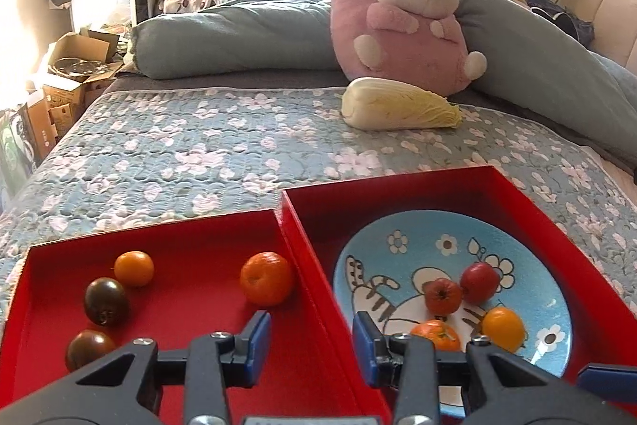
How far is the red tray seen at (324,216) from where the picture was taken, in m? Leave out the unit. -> 0.302
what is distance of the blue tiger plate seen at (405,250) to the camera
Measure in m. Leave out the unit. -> 0.312
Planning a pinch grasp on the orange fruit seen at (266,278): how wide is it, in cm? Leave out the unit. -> 3.9
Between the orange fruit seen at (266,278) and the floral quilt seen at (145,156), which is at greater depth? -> floral quilt
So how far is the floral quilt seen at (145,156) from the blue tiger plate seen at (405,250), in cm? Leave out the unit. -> 34.5
